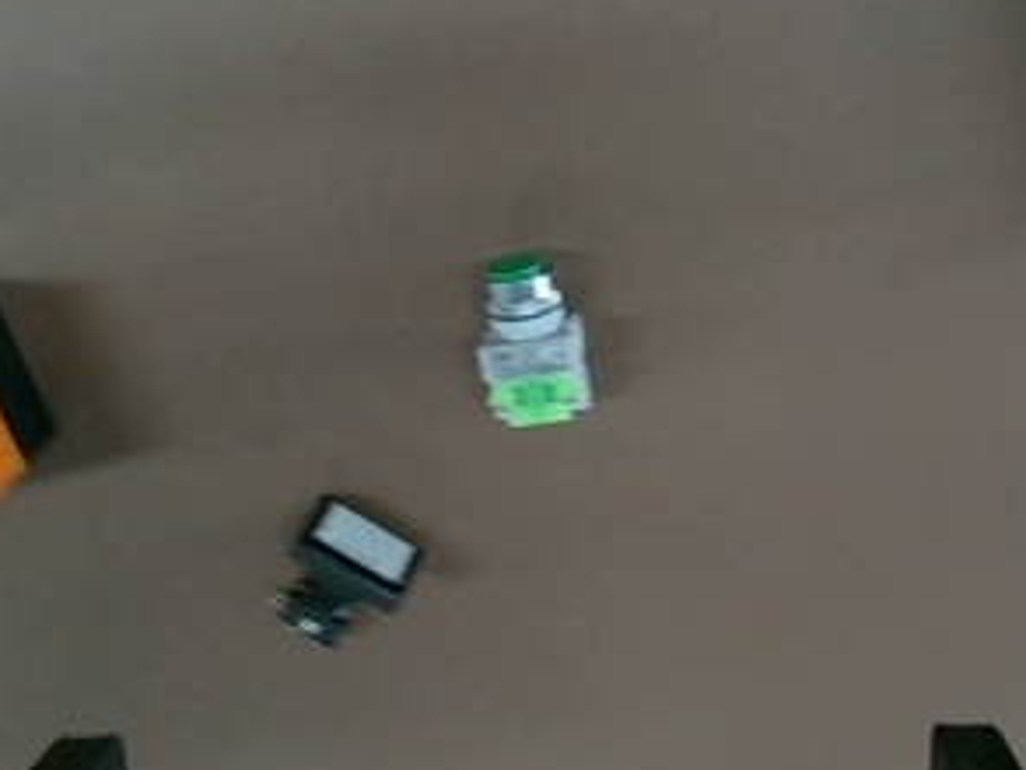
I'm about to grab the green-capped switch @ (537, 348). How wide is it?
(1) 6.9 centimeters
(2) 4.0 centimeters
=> 2
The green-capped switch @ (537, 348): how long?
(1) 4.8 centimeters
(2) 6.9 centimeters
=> 2
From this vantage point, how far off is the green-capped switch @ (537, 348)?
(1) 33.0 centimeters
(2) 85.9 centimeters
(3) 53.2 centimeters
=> 3
